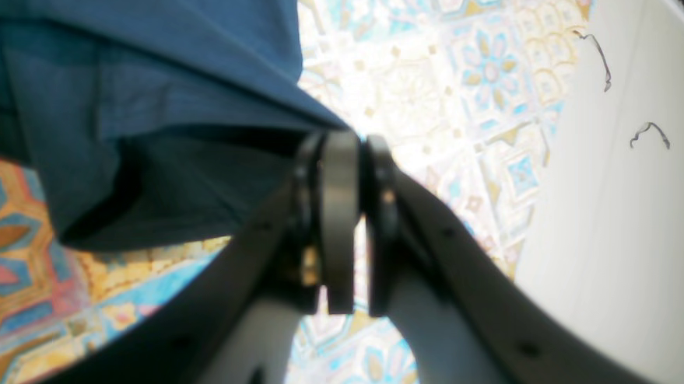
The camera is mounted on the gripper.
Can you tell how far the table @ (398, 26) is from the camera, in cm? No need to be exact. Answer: Approximately 31 cm
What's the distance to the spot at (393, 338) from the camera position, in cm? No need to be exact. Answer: Approximately 29 cm
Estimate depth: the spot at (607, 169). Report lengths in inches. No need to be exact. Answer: Approximately 16 in
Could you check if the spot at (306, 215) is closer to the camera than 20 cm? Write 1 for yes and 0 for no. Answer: 1
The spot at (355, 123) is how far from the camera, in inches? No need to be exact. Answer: Approximately 12 in
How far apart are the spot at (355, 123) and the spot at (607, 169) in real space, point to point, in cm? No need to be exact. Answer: Approximately 28 cm
